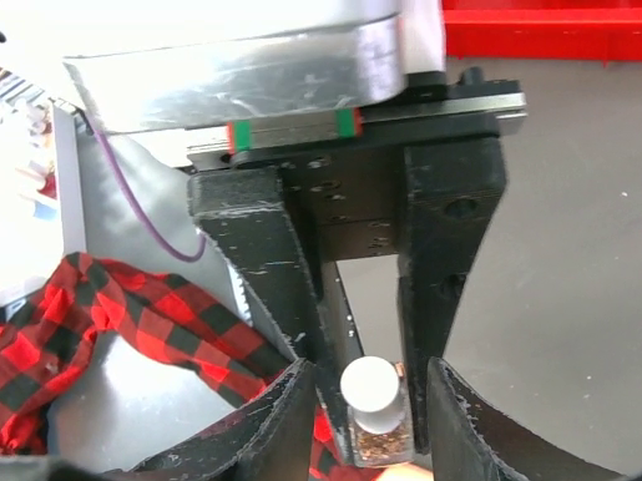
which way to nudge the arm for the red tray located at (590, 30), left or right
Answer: Right.
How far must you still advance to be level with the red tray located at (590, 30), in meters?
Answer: 0.360 m.
